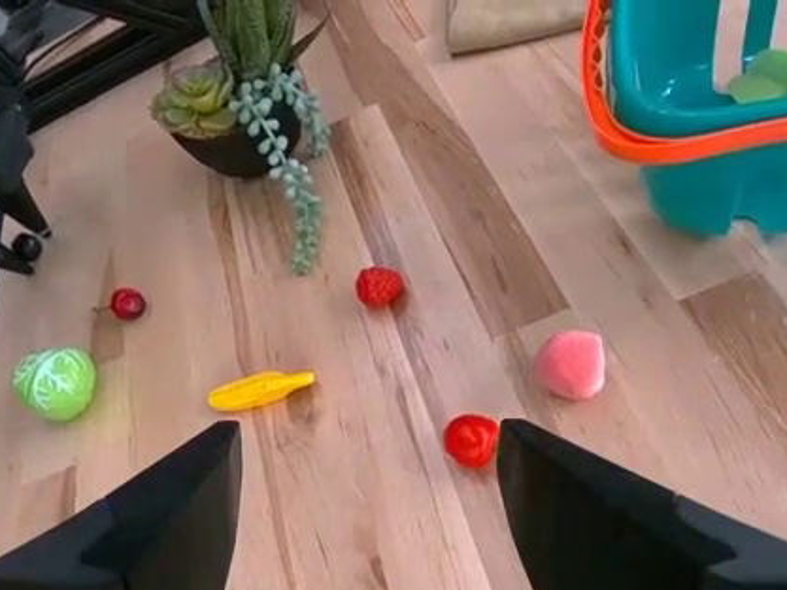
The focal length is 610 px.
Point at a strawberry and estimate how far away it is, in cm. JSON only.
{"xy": [380, 283], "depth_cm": 34.7}
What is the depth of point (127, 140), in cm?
56.1
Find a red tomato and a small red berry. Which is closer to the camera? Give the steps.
Red tomato: pixel (472, 432), depth ~ 28.2 cm
Small red berry: pixel (129, 304), depth ~ 42.4 cm
Comparison: 28.2 < 42.4
Closer to the camera: red tomato
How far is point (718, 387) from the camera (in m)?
0.27
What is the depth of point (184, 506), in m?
0.07
